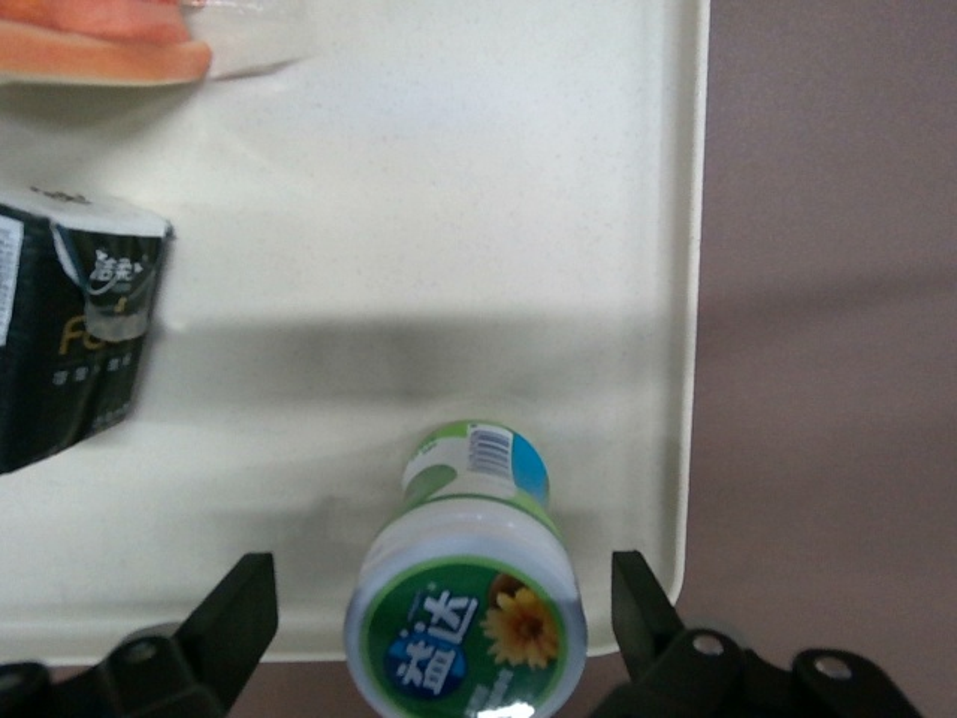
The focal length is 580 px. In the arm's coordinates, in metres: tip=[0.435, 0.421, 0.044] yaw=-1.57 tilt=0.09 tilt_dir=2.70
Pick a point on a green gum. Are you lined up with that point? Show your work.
Green gum: at (467, 614)
Spot straight below the gripper: (449, 557)
Offset right in the image ≈ 0.007 m
Offset up in the image ≈ 0.003 m
Image right, in the arm's axes = (cos(yaw), sin(yaw)) = (cos(-1.57), sin(-1.57)) = (0.001, -1.000)
Image up, in the arm's axes = (-sin(yaw), cos(yaw)) = (1.000, 0.001)
Move = offset right × image right + offset up × image up = 0.007 × (0.001, -1.000) + 0.003 × (1.000, 0.001) = (0.003, -0.007) m
New position = tip + move = (0.435, 0.421) + (0.003, -0.007) = (0.438, 0.414) m
Distance to move = √(0.003² + (-0.007)²) = 0.008 m
Lined up (within 0.02 m)? 0.008 < 0.02, so yes
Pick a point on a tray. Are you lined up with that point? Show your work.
Tray: at (449, 225)
Spot straight below the gripper: (449, 557)
Offset right in the image ≈ -0.002 m
Offset up in the image ≈ 0.088 m
Image right, in the arm's axes = (cos(yaw), sin(yaw)) = (cos(-1.57), sin(-1.57)) = (0.001, -1.000)
Image up, in the arm's axes = (-sin(yaw), cos(yaw)) = (1.000, 0.001)
Move = offset right × image right + offset up × image up = -0.002 × (0.001, -1.000) + 0.088 × (1.000, 0.001) = (0.088, 0.002) m
New position = tip + move = (0.435, 0.421) + (0.088, 0.002) = (0.523, 0.423) m
Distance to move = √(0.088² + 0.002²) = 0.088 m
Lined up (within 0.02 m)? 0.088 ≥ 0.02, so no
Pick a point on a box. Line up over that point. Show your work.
Box: at (69, 346)
Spot straight below the gripper: (449, 557)
Offset right in the image ≈ -0.101 m
Offset up in the image ≈ 0.058 m
Image right, in the arm's axes = (cos(yaw), sin(yaw)) = (cos(-1.57), sin(-1.57)) = (0.001, -1.000)
Image up, in the arm's axes = (-sin(yaw), cos(yaw)) = (1.000, 0.001)
Move = offset right × image right + offset up × image up = -0.101 × (0.001, -1.000) + 0.058 × (1.000, 0.001) = (0.058, 0.101) m
New position = tip + move = (0.435, 0.421) + (0.058, 0.101) = (0.493, 0.522) m
Distance to move = √(0.058² + 0.101²) = 0.116 m
Lined up to begin with (within 0.02 m)? 0.116 ≥ 0.02, so no
